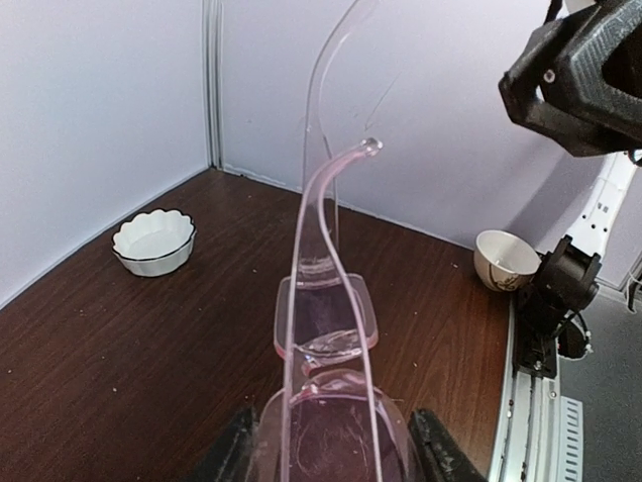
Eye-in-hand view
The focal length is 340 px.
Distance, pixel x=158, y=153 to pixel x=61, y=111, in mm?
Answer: Somewhere around 255 mm.
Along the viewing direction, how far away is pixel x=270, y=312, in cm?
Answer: Roughly 44.5 cm.
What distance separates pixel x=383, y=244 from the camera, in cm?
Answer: Roughly 58.9 cm.
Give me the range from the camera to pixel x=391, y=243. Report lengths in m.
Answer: Pixel x=391, y=243 sits about 0.594 m away.
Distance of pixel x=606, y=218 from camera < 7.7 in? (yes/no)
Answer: No
